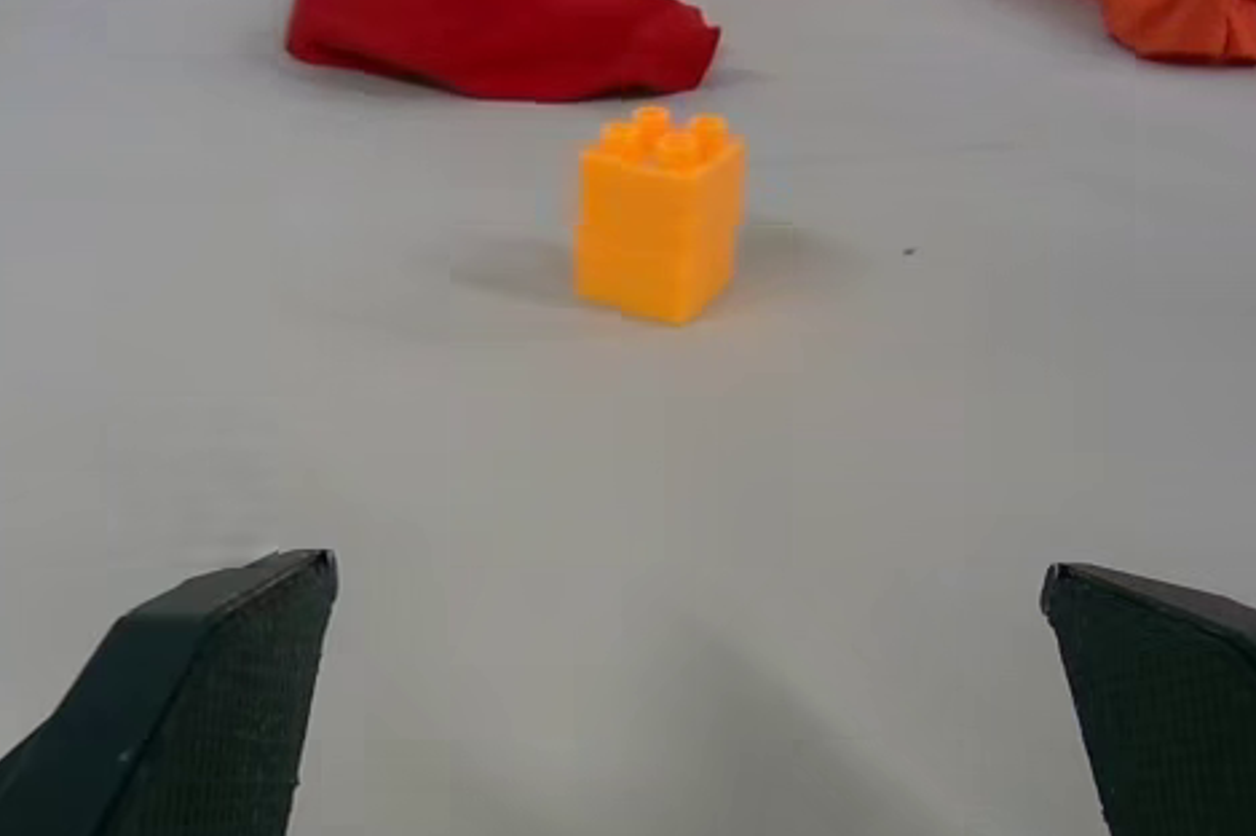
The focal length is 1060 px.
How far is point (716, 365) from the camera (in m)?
0.231
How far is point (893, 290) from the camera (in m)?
0.266
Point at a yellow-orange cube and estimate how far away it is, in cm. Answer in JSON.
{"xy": [660, 183], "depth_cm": 24.3}
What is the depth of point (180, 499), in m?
0.188
